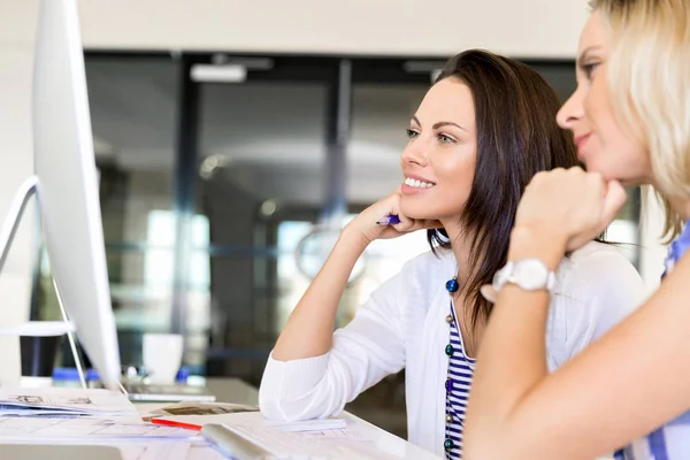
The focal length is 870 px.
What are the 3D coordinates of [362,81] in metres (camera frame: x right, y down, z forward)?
(0.09, -0.76, 4.41)

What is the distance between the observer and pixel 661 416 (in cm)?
83

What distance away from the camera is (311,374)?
1.50 m

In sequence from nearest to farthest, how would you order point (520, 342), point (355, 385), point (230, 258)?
point (520, 342)
point (355, 385)
point (230, 258)

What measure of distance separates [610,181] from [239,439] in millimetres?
524

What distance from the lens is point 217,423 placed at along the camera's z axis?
116 cm

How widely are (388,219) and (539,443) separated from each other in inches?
37.2

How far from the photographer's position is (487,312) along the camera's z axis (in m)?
1.56

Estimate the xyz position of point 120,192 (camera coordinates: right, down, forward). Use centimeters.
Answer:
(-114, -19, 439)

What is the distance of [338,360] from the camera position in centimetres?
158

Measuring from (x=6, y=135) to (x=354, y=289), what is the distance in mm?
1925

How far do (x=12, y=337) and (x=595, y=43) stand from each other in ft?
10.4

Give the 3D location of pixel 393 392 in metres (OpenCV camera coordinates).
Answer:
(0.25, 0.82, 4.37)

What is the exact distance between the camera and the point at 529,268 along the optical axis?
938 millimetres

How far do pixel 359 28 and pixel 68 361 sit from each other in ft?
7.26

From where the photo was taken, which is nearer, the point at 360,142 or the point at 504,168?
the point at 504,168

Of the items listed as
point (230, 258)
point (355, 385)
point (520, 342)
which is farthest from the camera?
point (230, 258)

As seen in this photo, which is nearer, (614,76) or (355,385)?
(614,76)

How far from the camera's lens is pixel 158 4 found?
4.37 m

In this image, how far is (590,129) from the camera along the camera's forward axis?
1028 mm

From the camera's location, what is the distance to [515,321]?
0.91 meters

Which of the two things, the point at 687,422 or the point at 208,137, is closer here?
the point at 687,422

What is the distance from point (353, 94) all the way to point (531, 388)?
366 centimetres
